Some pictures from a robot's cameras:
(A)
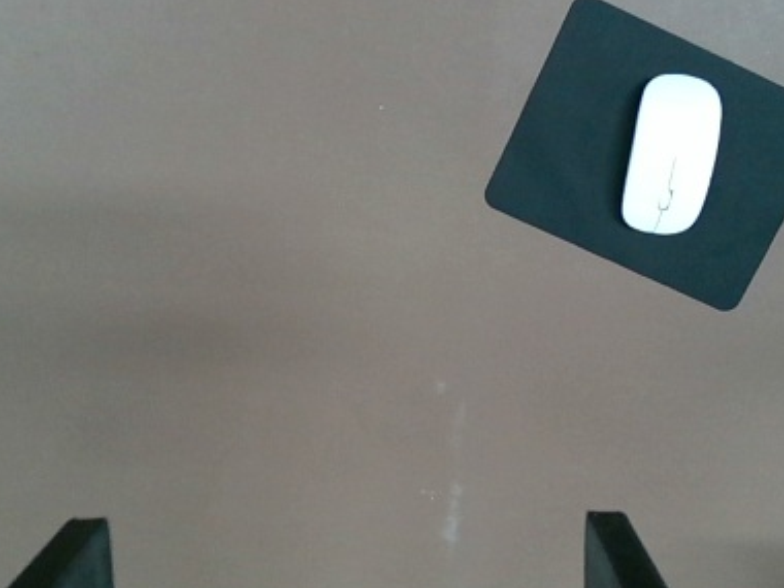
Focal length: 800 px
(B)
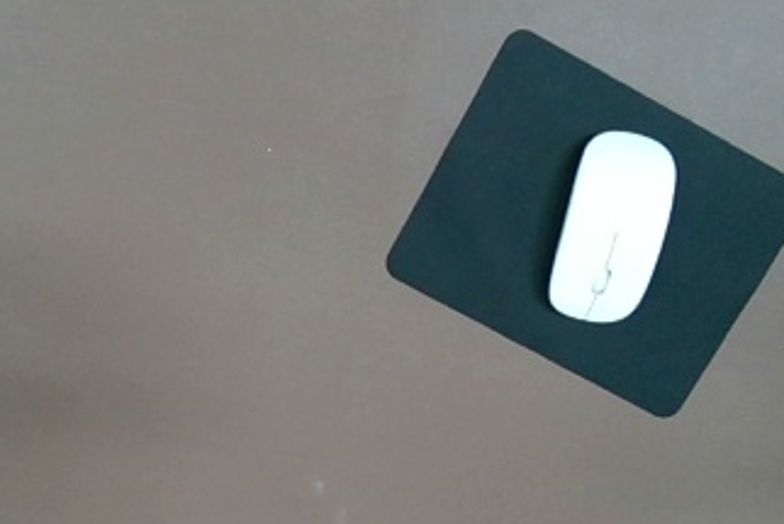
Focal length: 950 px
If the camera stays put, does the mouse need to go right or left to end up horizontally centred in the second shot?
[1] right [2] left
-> [2]
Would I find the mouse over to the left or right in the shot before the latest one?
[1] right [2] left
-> [1]
